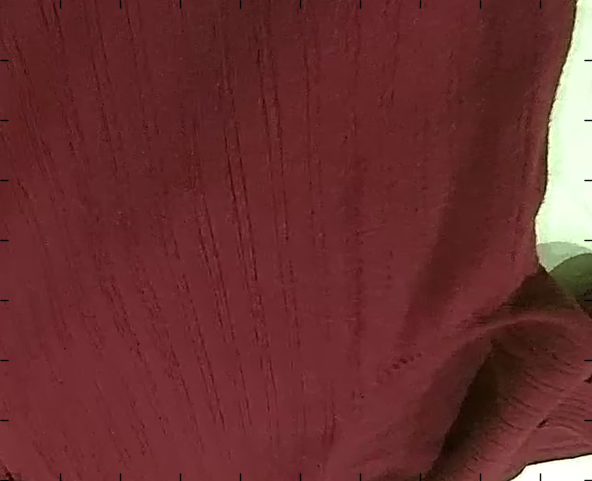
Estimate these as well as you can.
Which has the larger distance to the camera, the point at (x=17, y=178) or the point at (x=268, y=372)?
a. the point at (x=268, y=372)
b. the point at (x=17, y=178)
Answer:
a
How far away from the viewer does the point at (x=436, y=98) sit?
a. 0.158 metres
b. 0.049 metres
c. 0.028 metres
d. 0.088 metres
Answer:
a
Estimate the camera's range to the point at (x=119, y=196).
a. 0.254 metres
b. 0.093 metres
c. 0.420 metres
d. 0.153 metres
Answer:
d
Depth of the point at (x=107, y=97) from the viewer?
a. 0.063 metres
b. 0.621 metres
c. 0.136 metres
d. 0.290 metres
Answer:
c
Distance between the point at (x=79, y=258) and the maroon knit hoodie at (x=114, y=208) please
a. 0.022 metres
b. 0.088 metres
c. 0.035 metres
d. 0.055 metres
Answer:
a
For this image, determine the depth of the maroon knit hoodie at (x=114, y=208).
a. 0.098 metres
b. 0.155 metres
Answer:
b
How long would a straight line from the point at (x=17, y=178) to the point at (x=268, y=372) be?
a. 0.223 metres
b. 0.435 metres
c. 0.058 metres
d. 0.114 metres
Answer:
d
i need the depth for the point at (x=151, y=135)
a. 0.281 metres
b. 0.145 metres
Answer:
b
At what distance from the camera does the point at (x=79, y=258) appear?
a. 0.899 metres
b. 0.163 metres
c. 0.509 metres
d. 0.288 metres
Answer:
b
